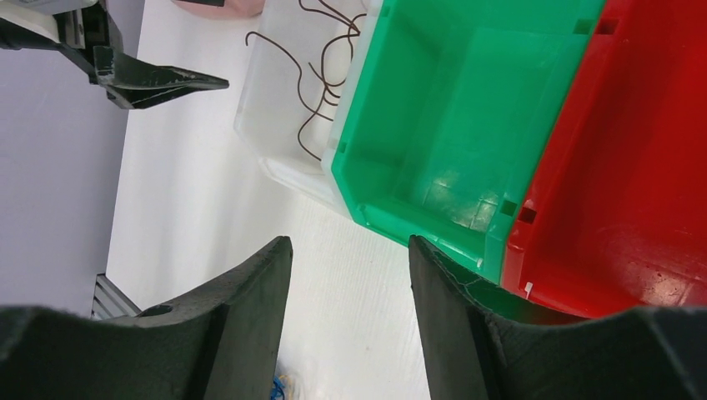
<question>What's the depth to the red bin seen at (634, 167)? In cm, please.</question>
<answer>20.8</answer>
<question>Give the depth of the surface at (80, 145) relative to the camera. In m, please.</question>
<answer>0.617</answer>
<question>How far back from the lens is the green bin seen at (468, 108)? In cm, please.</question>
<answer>27.0</answer>
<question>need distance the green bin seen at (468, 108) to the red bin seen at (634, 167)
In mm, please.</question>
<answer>111</answer>
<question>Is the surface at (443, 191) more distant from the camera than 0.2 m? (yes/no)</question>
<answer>Yes.</answer>
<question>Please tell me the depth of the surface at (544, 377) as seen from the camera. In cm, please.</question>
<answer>5.0</answer>
